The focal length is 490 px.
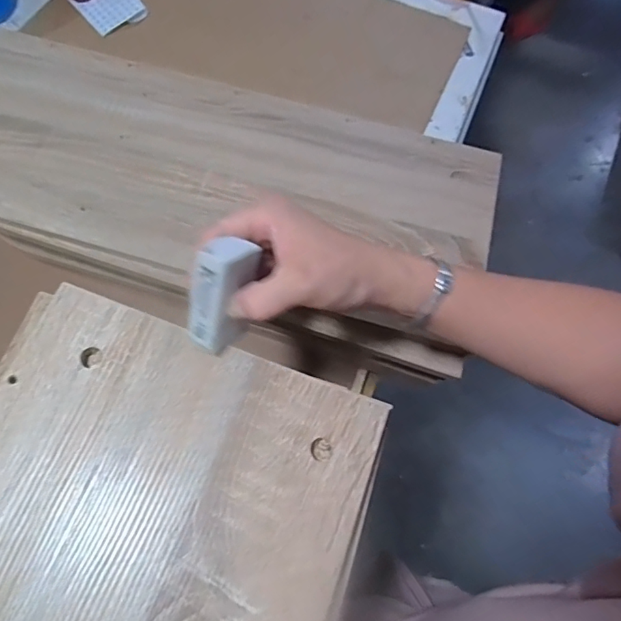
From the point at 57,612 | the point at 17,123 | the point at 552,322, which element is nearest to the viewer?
the point at 57,612

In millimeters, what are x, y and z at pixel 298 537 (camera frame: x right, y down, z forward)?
(-8, 132, 277)

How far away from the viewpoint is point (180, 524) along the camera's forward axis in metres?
0.271

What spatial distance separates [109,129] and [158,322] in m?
0.298

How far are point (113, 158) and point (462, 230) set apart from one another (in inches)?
14.38

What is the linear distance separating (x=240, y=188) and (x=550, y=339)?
0.317m

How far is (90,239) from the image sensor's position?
45.2 centimetres

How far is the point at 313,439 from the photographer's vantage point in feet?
0.990

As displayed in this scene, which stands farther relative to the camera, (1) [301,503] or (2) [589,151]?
(2) [589,151]

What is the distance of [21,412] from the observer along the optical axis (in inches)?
11.20

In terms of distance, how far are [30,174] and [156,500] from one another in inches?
14.79

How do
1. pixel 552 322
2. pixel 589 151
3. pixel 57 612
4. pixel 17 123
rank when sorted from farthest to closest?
pixel 589 151, pixel 17 123, pixel 552 322, pixel 57 612

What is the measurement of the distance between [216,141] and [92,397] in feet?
1.074

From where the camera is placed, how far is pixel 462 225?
510mm

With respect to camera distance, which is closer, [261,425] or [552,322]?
[261,425]

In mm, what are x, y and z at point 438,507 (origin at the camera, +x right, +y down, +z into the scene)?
(398, 625, 1551)

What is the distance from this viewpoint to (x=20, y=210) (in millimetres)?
459

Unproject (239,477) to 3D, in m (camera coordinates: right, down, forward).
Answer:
(-0.043, 0.101, 0.286)

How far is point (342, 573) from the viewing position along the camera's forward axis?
0.274 metres

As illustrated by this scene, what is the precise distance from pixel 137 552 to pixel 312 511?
10.3cm

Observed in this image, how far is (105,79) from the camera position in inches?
21.00

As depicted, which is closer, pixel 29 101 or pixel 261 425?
pixel 261 425

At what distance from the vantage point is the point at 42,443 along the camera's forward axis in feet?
0.913
